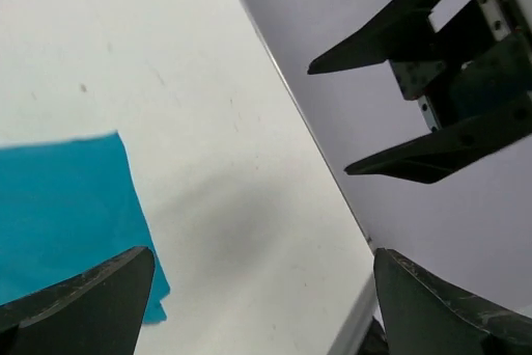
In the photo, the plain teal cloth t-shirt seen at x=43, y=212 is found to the left of the gripper.
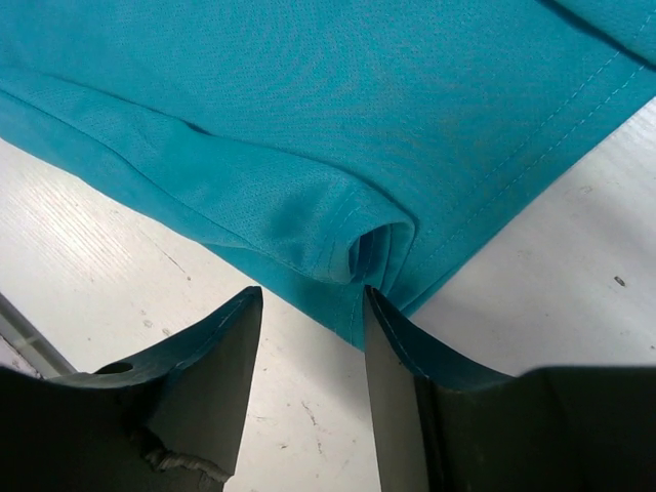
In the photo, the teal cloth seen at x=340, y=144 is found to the right of the gripper.
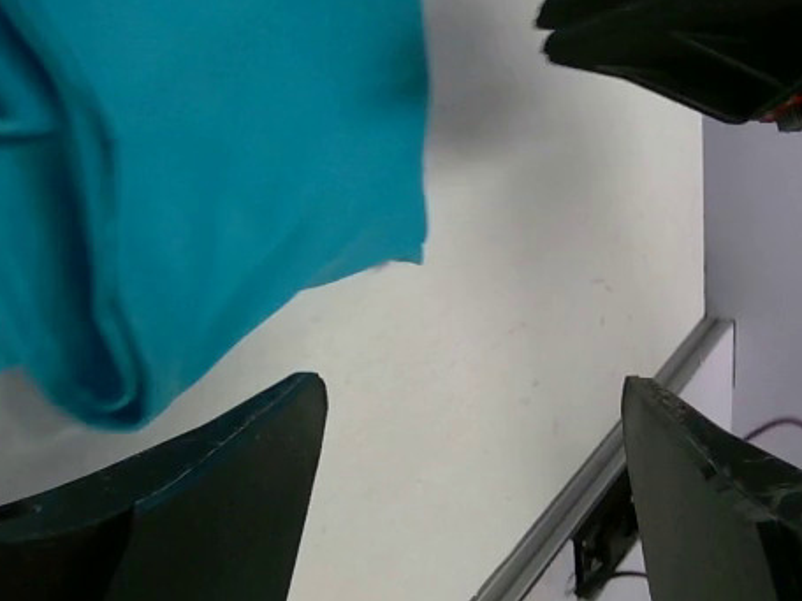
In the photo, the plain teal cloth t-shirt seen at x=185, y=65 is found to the left of the gripper.
